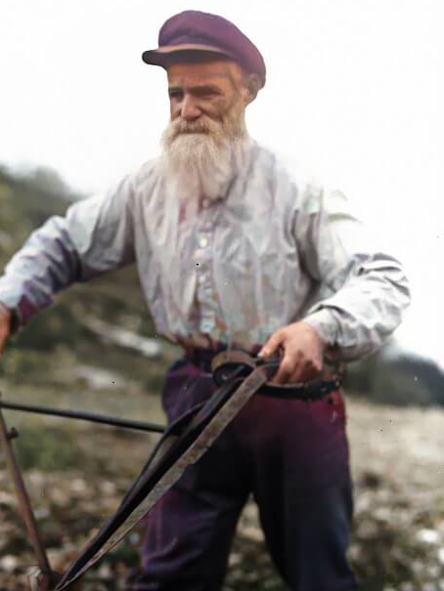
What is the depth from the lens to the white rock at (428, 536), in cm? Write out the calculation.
Opposite edges: (416, 535), (440, 538)
Physical size parallel to the image plane ~ 10.8 cm
Apparent size = sqrt((440 - 416)**2 + (538 - 535)**2) = 24 px
Focal length ~ 910 px
Depth = focal length * physical size / apparent size = 910 * 10.8 / 24 = 409.5 cm
